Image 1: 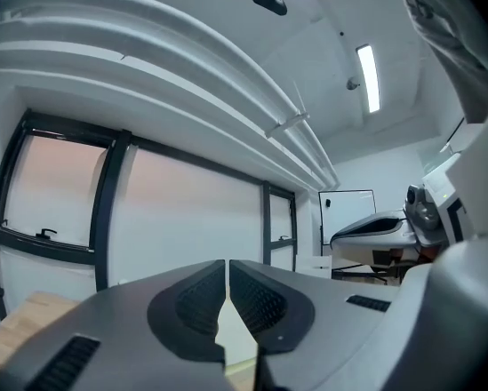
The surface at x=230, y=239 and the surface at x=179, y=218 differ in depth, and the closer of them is the surface at x=179, y=218.
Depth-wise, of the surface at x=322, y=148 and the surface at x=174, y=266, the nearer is the surface at x=174, y=266.
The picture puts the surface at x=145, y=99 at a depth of 2.0 feet.
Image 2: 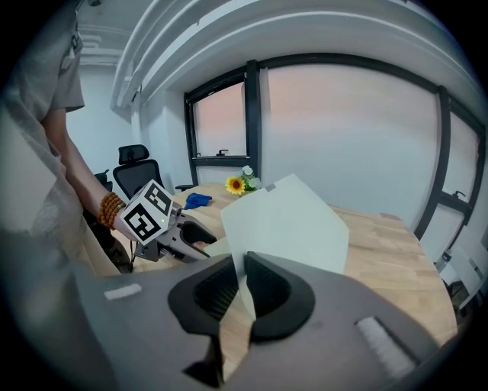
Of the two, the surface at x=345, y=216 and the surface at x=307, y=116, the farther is the surface at x=307, y=116.
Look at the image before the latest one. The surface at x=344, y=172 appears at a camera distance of 8.9 feet.
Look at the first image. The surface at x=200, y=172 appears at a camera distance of 4.0 feet.
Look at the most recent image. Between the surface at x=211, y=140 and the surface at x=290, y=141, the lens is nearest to the surface at x=290, y=141.
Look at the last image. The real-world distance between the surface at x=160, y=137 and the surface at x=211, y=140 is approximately 2.2 feet.
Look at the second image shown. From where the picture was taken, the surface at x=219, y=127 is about 3.6 feet away.
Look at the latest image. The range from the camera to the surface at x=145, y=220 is 0.5 feet.
